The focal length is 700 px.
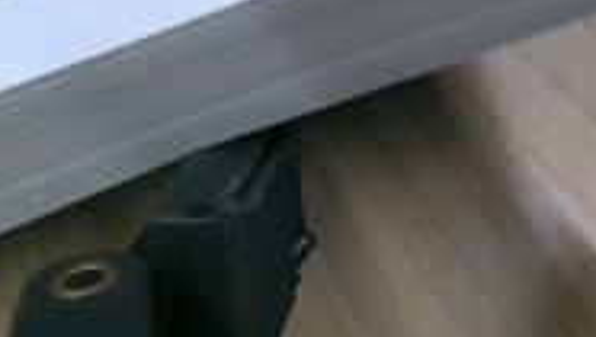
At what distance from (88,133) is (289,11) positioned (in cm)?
2.8

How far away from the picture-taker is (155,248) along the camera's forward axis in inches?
2.69

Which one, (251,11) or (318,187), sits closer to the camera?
(251,11)

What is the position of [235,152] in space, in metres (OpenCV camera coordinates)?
(-0.007, -0.002, 0.080)

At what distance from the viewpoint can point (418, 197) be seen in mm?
117

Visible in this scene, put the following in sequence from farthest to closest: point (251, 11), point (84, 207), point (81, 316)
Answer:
point (84, 207), point (251, 11), point (81, 316)

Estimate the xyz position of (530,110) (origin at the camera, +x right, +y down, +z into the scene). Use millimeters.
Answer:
(43, -10, 123)

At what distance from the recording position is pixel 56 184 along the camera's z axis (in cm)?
9.4

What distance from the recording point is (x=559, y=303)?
0.11 m

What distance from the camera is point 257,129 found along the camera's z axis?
0.271ft

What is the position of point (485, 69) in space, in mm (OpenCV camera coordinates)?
(36, -19, 128)

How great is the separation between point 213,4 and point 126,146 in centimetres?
2.2

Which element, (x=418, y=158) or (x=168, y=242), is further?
(x=418, y=158)

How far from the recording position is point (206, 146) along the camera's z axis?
82 mm

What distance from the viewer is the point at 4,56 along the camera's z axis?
0.08m

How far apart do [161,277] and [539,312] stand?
0.211 ft

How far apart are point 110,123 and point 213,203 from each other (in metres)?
0.03

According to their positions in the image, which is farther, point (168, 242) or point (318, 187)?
point (318, 187)

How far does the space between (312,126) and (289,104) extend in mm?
44

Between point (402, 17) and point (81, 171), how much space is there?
0.145 ft

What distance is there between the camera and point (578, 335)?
0.345 ft

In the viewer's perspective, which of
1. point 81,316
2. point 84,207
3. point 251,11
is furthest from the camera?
point 84,207

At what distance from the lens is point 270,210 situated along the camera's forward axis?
7.7 centimetres
